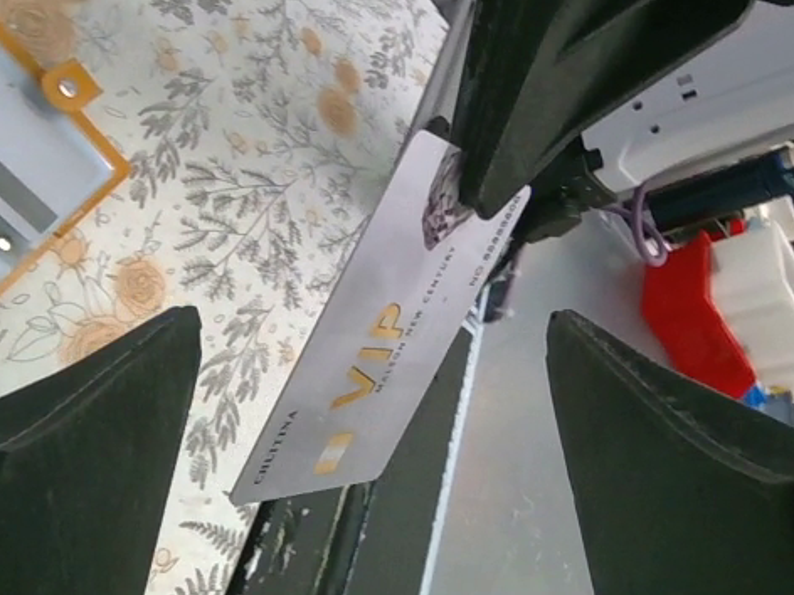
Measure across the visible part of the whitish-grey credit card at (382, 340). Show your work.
Real span ~ 7.4 cm
Edge pixels: (306, 490), (457, 194)
Span in pixels = sqrt((457 - 306)**2 + (490 - 194)**2) = 332 px
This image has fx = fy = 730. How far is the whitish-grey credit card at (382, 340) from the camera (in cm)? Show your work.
Distance from the camera = focal length * real span / span in pixels = 730 * 7.4 / 332 = 16.3 cm
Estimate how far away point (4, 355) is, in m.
0.298
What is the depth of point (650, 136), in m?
0.426
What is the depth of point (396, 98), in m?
0.595
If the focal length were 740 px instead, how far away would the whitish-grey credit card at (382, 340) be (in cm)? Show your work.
Distance from the camera = focal length * real span / span in pixels = 740 * 7.4 / 332 = 16.5 cm
